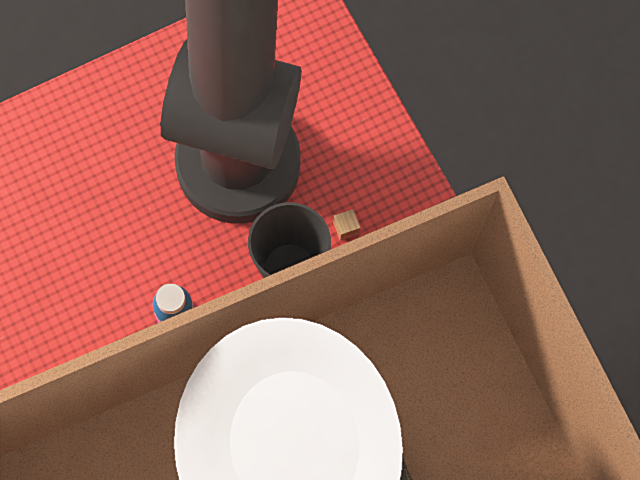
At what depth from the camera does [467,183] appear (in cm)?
253.3

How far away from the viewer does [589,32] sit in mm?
2627

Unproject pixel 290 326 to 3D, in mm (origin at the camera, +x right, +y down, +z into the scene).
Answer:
(-28, 82, 1302)

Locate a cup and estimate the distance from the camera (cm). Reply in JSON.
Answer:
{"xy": [287, 237], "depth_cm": 154.7}

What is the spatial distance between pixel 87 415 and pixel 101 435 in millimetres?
28

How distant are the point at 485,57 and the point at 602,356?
0.60 m

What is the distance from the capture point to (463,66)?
2601 mm

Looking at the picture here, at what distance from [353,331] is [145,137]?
333 mm

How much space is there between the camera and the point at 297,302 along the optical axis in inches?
56.21

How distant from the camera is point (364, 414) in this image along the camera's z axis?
4.194ft

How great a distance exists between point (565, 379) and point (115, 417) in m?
0.49

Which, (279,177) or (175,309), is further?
(279,177)

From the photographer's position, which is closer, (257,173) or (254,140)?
(254,140)

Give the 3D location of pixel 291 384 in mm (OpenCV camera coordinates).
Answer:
(-27, 138, 1318)

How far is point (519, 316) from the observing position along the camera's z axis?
58.20 inches

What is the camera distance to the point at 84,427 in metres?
1.50

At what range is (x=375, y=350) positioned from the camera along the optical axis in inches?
60.32

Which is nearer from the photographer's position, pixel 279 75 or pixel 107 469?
pixel 279 75
